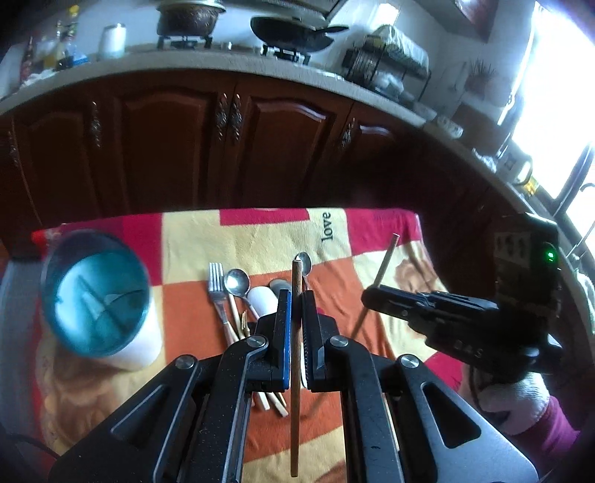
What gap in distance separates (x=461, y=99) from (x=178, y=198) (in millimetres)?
1738

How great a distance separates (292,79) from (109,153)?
593mm

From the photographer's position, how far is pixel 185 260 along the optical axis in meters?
0.321

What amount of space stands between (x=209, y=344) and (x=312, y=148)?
2.335 ft

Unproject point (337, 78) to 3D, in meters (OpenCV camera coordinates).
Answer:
(0.133, -0.510, 0.568)

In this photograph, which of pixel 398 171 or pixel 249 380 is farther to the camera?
pixel 398 171

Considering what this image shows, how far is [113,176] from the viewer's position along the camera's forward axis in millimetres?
550

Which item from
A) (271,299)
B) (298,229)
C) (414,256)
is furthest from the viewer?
(414,256)

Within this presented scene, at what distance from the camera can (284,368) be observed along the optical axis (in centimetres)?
7.1

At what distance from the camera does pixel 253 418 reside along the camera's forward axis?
213 mm

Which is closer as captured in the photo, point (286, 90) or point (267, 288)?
point (267, 288)

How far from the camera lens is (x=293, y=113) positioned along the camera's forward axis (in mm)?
643

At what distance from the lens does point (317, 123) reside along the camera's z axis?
695 millimetres

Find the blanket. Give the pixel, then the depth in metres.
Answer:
(260, 237), 0.378 metres

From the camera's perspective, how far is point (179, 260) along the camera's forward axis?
317 millimetres

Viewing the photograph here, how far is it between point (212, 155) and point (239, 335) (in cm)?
58.2

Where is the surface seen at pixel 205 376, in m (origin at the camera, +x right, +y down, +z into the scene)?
(-0.031, 0.046, 0.066)

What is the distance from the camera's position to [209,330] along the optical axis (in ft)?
0.915
